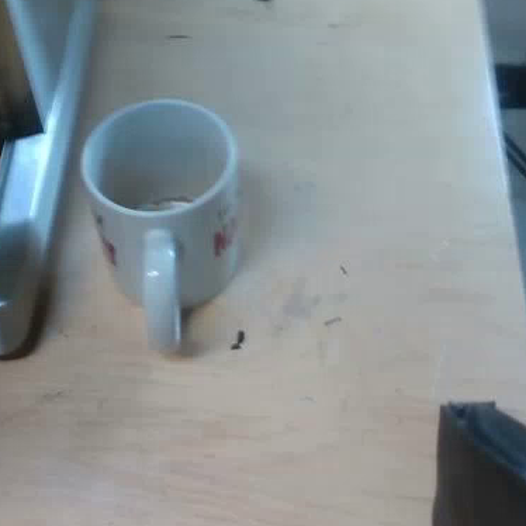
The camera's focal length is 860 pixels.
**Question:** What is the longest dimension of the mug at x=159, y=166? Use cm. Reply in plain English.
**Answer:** Roughly 12.2 centimeters at its longest.

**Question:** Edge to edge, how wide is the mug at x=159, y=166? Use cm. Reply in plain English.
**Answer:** The mug at x=159, y=166: about 7.7 centimeters.

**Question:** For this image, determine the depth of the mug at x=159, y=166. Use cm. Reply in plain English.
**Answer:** 51.0 centimeters or so.

